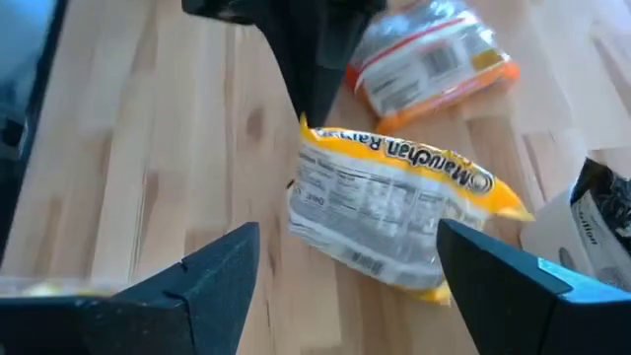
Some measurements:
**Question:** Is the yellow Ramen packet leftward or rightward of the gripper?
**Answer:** right

